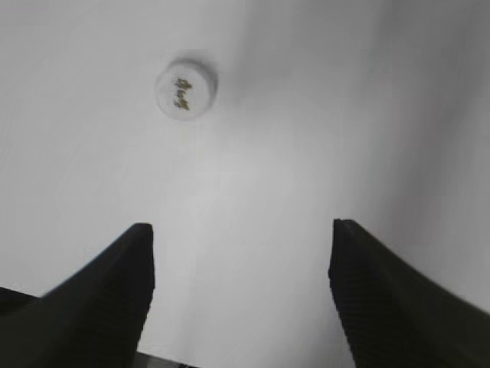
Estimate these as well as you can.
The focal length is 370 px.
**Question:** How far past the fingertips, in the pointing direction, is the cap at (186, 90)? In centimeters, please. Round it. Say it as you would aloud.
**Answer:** Eight centimetres

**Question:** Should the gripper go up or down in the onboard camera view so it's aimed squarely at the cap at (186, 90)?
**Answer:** Up

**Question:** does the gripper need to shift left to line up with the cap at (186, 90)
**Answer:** Yes

